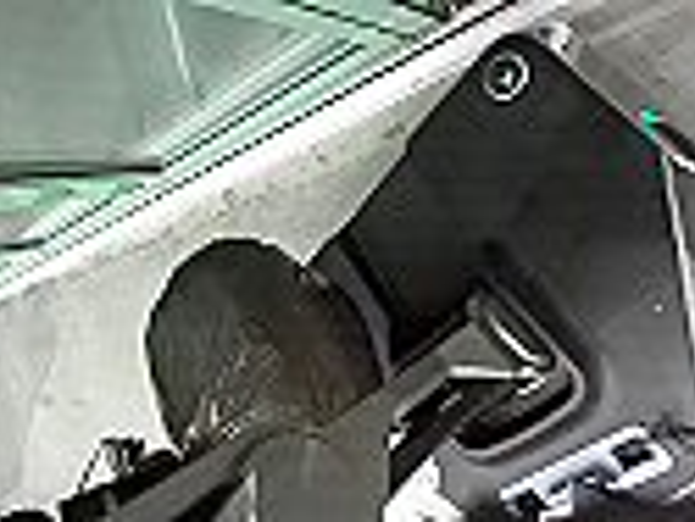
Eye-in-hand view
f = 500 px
Query: How far away does the trash bag at pixel 247,335 sit from the point where this was shot?
Result: Looks like 537 mm.
Query: Would the point at 603,480 be farther from the viewpoint than the point at 375,252?
Result: No.
Query: The point at 647,463 is how far from the camera?
Result: About 568 mm.
